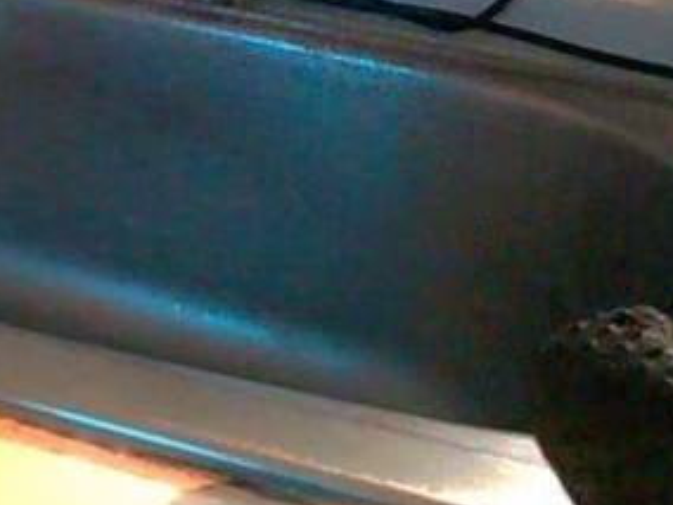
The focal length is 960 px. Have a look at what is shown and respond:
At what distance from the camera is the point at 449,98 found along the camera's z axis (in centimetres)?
46.6

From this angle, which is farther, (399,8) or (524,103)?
(399,8)

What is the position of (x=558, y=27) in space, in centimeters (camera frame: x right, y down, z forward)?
(11.6, -12.2, 54.8)

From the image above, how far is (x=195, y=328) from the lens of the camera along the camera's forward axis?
1.687 feet

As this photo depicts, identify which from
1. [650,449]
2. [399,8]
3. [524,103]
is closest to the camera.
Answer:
[650,449]

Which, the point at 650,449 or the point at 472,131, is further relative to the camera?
the point at 472,131

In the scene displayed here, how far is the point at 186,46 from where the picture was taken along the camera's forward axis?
18.88 inches

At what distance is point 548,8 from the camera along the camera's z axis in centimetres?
54.5

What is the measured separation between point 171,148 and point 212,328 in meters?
0.100

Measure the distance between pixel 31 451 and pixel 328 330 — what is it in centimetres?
38.6

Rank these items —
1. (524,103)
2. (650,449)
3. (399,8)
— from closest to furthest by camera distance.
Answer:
(650,449)
(524,103)
(399,8)

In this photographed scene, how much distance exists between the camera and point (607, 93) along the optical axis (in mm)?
461

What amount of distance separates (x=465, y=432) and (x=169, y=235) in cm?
37.9

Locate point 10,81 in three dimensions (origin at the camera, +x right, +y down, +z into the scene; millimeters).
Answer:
(-173, -91, 488)

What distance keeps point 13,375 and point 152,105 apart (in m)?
0.371

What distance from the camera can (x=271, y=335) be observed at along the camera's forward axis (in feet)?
1.685

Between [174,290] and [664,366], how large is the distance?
44.4 cm

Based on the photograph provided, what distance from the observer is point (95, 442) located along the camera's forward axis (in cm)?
12.7

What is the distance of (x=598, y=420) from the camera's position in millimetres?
95

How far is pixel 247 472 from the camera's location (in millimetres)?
127

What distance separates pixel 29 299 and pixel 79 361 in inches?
15.55

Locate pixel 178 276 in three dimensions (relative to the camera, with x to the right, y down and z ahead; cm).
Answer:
(-8.7, 1.3, 51.4)
